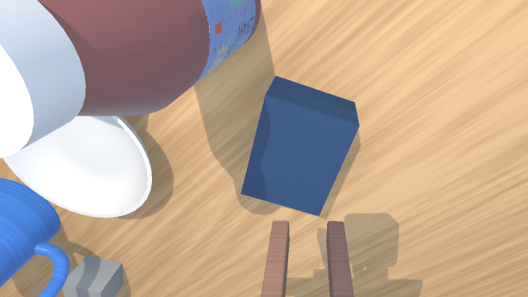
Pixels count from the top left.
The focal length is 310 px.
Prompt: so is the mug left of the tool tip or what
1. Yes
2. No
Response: 1

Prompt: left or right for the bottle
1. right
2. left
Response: 2

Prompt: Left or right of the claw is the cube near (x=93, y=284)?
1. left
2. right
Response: 1

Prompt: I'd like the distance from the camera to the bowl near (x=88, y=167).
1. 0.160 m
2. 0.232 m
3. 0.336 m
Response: 2

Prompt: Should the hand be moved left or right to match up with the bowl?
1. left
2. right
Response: 1

